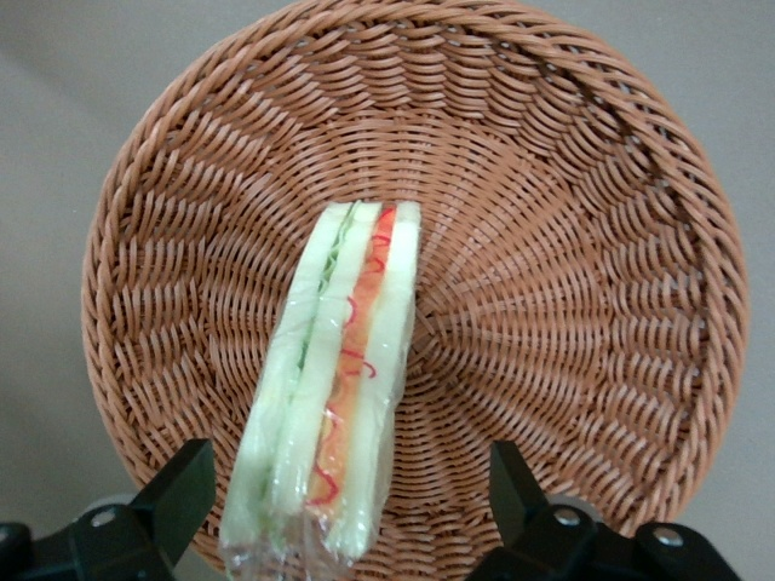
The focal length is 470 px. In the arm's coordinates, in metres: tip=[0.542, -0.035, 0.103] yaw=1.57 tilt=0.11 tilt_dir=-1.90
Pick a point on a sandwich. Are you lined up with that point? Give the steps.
Sandwich: pixel (345, 387)
Where the gripper would land: (355, 447)
Offset right in the picture ≈ -0.004 m
Offset up in the picture ≈ 0.020 m
Picture right, in the arm's axes = (cos(yaw), sin(yaw)) = (cos(1.57), sin(1.57)) = (0.001, 1.000)
Picture up, in the arm's axes = (-sin(yaw), cos(yaw)) = (-1.000, 0.001)
Move = offset right * picture right + offset up * picture up = -0.004 * (0.001, 1.000) + 0.020 * (-1.000, 0.001) = (-0.020, -0.004) m
Goal = tip + move = (0.542, -0.035) + (-0.020, -0.004) = (0.522, -0.039) m
Length of the move = sqrt((-0.020)^2 + (-0.004)^2) = 0.02040 m
Lined up (within 0.02 m)? 0.02040 >= 0.02, so no
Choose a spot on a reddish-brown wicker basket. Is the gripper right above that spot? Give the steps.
Reddish-brown wicker basket: pixel (568, 218)
Where the gripper would land: (355, 447)
Offset right in the picture ≈ 0.093 m
Offset up in the picture ≈ 0.081 m
Picture right, in the arm's axes = (cos(yaw), sin(yaw)) = (cos(1.57), sin(1.57)) = (0.001, 1.000)
Picture up, in the arm's axes = (-sin(yaw), cos(yaw)) = (-1.000, 0.001)
Move = offset right * picture right + offset up * picture up = 0.093 * (0.001, 1.000) + 0.081 * (-1.000, 0.001) = (-0.081, 0.093) m
Goal = tip + move = (0.542, -0.035) + (-0.081, 0.093) = (0.461, 0.058) m
Length of the move = sqrt((-0.081)^2 + 0.093^2) = 0.123 m
Lined up (within 0.02 m)? 0.123 >= 0.02, so no
